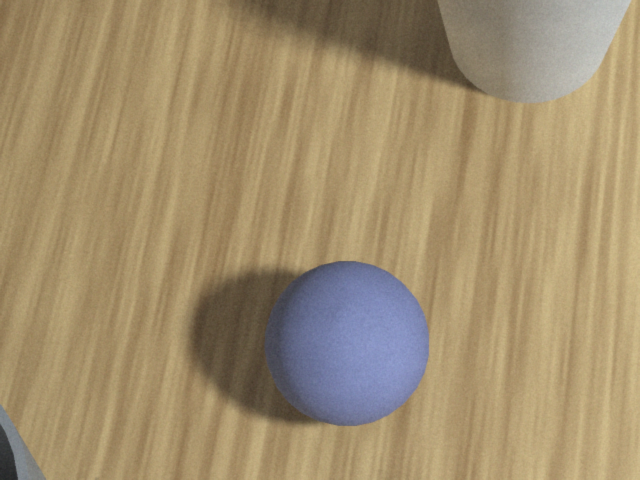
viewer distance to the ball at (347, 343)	436 millimeters.
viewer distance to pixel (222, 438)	485 millimeters.
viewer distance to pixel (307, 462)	478 millimeters.
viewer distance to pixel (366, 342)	437 millimeters.
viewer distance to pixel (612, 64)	531 millimeters.
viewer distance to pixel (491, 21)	465 millimeters.
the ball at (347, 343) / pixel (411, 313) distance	27 millimeters.
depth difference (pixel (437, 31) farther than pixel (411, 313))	94 millimeters.
